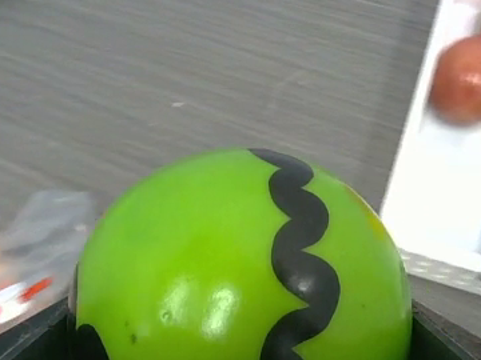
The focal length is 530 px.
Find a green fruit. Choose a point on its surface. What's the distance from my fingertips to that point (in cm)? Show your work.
Where the fingertips would meet: at (240, 308), depth ≈ 14.9 cm
Green fruit: at (238, 303), depth ≈ 9.5 cm
Forward = object depth - fingertip depth = 9.5 - 14.9 = -5.4 cm
Right of the fingertips ≈ 0.0 cm
Down from the fingertips ≈ -0.8 cm
Total distance = sqrt(forward^2 + right^2 + down^2) = sqrt((-5.4)^2 + 0.0^2 + (-0.8)^2) = 5.5 cm
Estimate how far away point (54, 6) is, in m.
0.513
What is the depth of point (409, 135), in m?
0.344
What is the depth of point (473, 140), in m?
0.423
